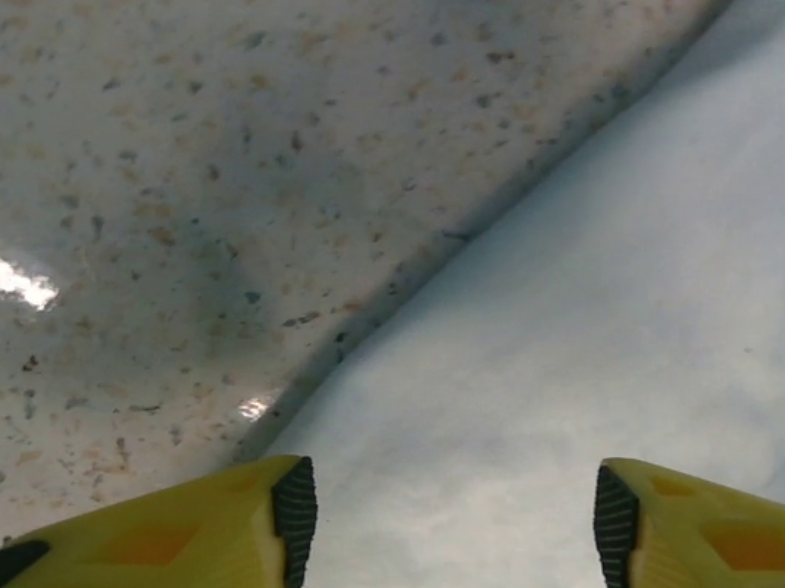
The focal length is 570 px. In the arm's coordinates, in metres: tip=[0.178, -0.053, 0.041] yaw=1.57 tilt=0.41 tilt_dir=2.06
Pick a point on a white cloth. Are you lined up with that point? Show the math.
White cloth: pixel (694, 305)
Going straight down, the gripper lands at: (399, 397)
Gap right in the image ≈ 0.076 m
Gap up in the image ≈ 0.012 m
Image right, in the arm's axes = (cos(yaw), sin(yaw)) = (cos(1.57), sin(1.57)) = (0.001, 1.000)
Image up, in the arm's axes = (-sin(yaw), cos(yaw)) = (-1.000, 0.001)
Move = gap right × image right + gap up × image up = 0.076 × (0.001, 1.000) + 0.012 × (-1.000, 0.001) = (-0.012, 0.076) m
Goal = tip + move = (0.178, -0.053) + (-0.012, 0.076) = (0.166, 0.023) m
Distance to move = √((-0.012)² + 0.076²) = 0.077 m
Lined up (within 0.02 m)? 0.077 ≥ 0.02, so no
